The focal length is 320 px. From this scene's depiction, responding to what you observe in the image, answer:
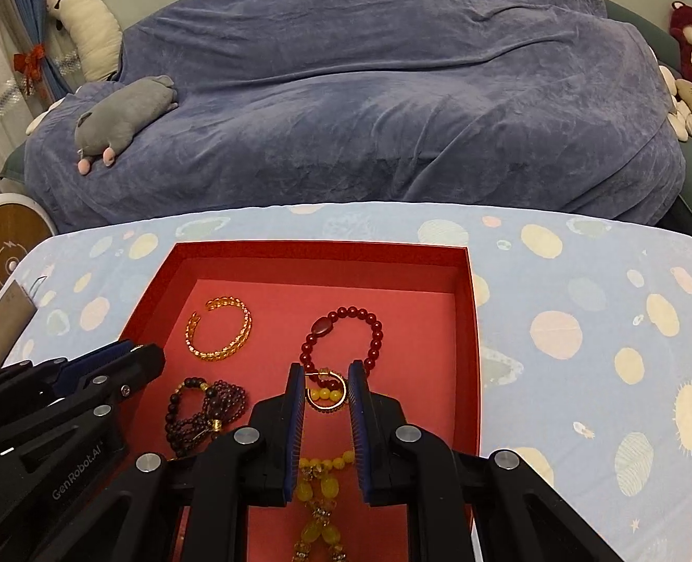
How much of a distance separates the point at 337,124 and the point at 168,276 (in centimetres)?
56.9

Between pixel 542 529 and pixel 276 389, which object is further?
pixel 276 389

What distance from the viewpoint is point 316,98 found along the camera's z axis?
0.728 metres

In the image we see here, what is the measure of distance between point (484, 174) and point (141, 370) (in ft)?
2.506

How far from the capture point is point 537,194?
0.687 m

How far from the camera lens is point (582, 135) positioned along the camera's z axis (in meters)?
0.584

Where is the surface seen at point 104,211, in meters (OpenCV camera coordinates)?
(-0.783, -0.240, 0.821)

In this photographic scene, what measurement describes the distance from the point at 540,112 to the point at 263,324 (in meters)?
0.802

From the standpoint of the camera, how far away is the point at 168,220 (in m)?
0.378

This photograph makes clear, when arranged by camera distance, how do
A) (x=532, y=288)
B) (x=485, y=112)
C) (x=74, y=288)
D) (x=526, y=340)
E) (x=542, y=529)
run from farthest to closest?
(x=485, y=112) > (x=74, y=288) > (x=532, y=288) > (x=526, y=340) > (x=542, y=529)

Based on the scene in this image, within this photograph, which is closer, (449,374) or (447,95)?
(449,374)

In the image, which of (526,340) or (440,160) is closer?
(526,340)

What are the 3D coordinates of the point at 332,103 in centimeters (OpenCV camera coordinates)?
(-2.6, -42.9, 69.8)

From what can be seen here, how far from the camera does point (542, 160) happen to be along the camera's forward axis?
0.629m

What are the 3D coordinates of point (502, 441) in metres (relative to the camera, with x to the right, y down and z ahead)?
(0.102, 0.100, 0.171)

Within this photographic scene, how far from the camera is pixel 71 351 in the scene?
9.90 inches

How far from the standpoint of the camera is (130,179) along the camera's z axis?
0.766 meters

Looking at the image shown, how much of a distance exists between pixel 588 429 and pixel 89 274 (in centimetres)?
55.6

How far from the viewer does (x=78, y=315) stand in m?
0.285

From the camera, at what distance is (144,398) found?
0.693ft

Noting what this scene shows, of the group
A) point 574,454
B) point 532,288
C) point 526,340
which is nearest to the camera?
point 574,454

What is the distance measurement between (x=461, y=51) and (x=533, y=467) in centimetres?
110.2

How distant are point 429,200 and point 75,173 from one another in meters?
1.133
